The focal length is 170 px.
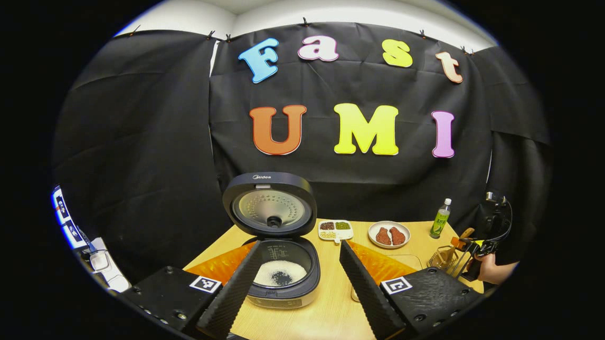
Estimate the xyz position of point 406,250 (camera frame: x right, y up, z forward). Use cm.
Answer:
(39.6, -35.1, 48.6)

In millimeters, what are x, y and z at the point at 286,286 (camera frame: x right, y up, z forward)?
(-35, -274, 269)

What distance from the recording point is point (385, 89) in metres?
0.700

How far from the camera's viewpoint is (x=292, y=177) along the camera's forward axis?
32.3cm

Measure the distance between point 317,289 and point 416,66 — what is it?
1229 millimetres

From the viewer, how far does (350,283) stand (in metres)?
0.373

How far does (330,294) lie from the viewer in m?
0.337

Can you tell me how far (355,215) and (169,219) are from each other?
102.7cm

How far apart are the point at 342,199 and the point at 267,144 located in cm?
52.6

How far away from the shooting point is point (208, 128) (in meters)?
0.861

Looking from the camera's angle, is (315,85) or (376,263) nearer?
(376,263)

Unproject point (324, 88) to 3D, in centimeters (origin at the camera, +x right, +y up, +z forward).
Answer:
(11.0, 47.6, 77.2)

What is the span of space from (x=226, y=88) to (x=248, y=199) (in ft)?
2.813

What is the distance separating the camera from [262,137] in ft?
2.902

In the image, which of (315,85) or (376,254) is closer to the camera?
(376,254)

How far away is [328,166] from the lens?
2.809 ft

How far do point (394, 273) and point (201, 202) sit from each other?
102.4cm

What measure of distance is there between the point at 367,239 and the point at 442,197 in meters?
0.543

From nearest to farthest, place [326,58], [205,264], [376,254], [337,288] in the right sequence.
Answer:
[205,264], [376,254], [337,288], [326,58]

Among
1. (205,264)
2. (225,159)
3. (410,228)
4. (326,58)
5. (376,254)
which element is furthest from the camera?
(225,159)

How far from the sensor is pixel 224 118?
0.870 meters

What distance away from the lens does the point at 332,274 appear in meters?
0.425
